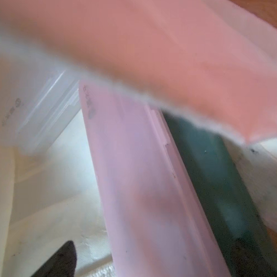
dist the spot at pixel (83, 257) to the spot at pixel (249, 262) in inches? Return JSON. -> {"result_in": 5.2}
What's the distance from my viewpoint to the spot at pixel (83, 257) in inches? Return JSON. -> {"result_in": 6.2}
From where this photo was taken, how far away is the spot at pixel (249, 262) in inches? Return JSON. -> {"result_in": 3.0}
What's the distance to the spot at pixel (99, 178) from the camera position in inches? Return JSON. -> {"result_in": 5.2}
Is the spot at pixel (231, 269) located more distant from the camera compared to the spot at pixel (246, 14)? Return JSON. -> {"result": false}
